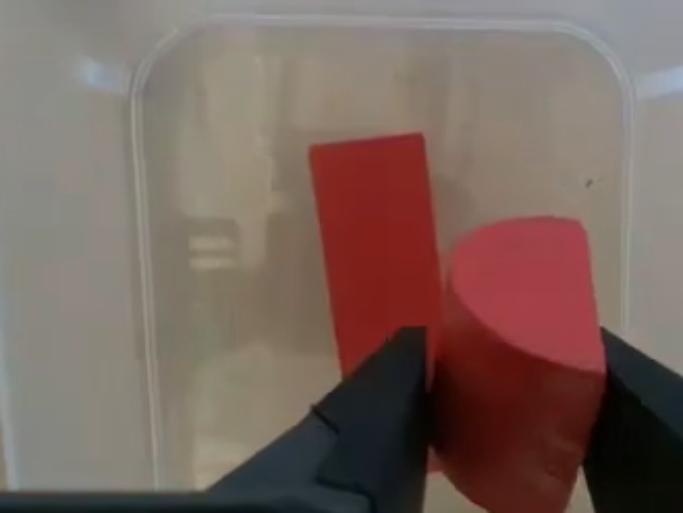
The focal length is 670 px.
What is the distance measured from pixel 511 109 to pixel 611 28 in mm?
36

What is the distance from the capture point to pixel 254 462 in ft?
0.213

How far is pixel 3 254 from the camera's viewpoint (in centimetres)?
16.9

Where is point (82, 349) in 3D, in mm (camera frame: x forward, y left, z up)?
(174, 63, -23)

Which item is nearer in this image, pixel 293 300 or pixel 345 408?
pixel 345 408

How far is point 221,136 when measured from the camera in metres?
0.169

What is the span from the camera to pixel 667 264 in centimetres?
18.5

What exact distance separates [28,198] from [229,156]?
4.7 cm

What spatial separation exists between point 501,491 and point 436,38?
118mm

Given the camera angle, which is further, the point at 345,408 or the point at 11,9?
the point at 11,9

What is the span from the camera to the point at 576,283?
92 mm

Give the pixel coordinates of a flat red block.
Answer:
(372, 246)

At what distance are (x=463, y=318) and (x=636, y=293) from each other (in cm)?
12.0

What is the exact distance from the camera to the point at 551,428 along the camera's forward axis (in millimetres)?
85

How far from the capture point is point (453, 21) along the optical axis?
16.9cm

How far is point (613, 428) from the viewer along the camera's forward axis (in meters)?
0.077

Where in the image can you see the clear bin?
(7, 173)

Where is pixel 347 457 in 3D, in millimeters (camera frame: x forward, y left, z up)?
(65, -1, -19)
